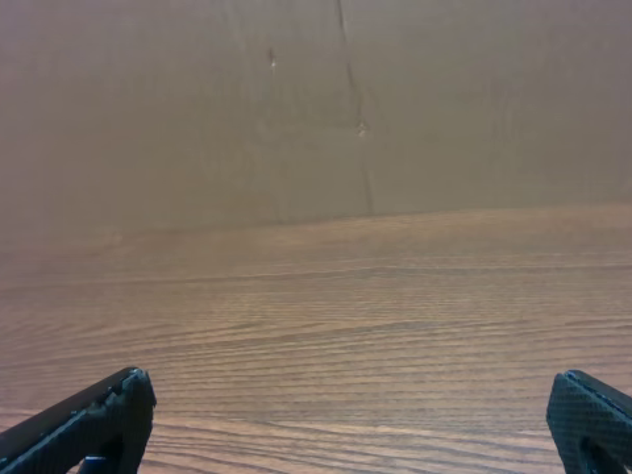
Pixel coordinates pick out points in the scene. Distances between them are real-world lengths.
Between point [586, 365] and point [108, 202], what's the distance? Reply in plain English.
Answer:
727mm
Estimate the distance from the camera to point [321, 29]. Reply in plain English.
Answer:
The depth is 532mm.
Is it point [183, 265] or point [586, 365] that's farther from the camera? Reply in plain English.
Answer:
Point [183, 265] is the farther one.
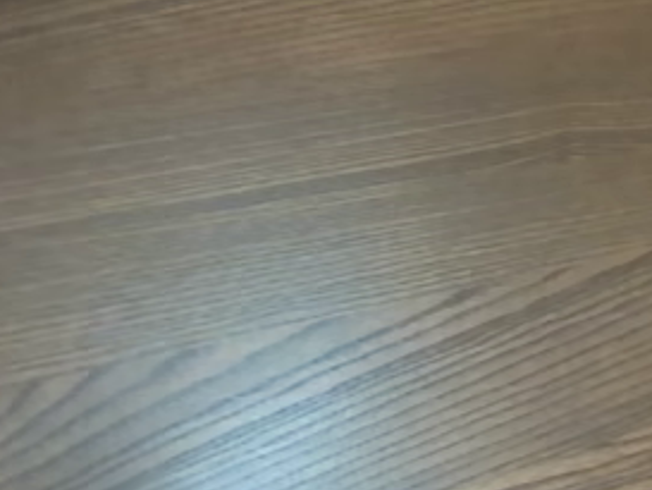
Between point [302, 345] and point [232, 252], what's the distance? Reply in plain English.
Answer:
72mm
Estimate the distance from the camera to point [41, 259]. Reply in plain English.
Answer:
The depth is 460mm.
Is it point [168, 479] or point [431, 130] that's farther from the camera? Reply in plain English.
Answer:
Point [431, 130] is the farther one.
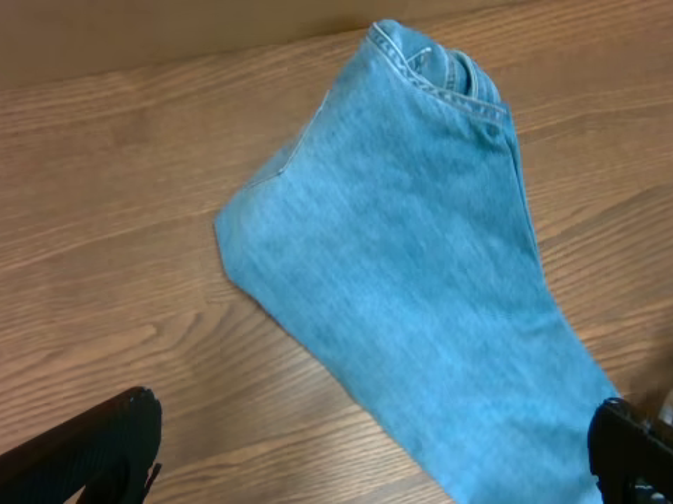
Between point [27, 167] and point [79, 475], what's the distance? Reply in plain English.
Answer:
459mm
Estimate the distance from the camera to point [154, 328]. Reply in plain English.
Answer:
The depth is 417mm.
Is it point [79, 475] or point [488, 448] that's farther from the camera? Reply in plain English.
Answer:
Point [488, 448] is the farther one.
